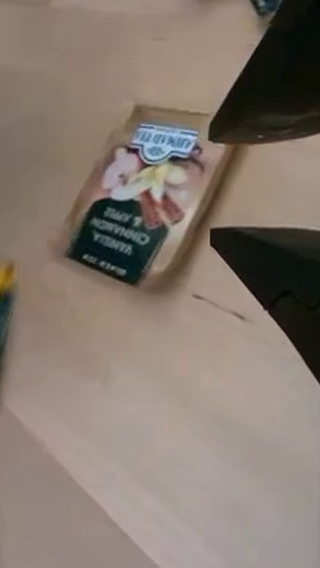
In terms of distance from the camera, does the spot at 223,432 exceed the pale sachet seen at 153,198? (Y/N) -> N.
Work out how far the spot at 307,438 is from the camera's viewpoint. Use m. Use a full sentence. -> The range from the camera to the spot at 307,438 is 0.137 meters.
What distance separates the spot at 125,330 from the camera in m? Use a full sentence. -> The distance between the camera and the spot at 125,330 comes out to 0.176 meters.
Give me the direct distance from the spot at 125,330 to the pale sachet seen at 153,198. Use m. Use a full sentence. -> The real-world distance between the spot at 125,330 and the pale sachet seen at 153,198 is approximately 0.053 meters.
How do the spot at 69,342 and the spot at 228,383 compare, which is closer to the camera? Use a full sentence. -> Of the spot at 228,383 and the spot at 69,342, the one nearer the lens is the spot at 228,383.
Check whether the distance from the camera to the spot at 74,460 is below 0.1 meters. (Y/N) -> N.
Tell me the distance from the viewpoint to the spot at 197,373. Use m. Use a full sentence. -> The spot at 197,373 sits 0.158 meters from the camera.
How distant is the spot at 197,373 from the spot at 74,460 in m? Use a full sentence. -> The straight-line distance between the spot at 74,460 and the spot at 197,373 is 0.053 meters.
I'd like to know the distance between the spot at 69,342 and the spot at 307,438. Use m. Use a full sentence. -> The distance of the spot at 69,342 from the spot at 307,438 is about 0.092 meters.
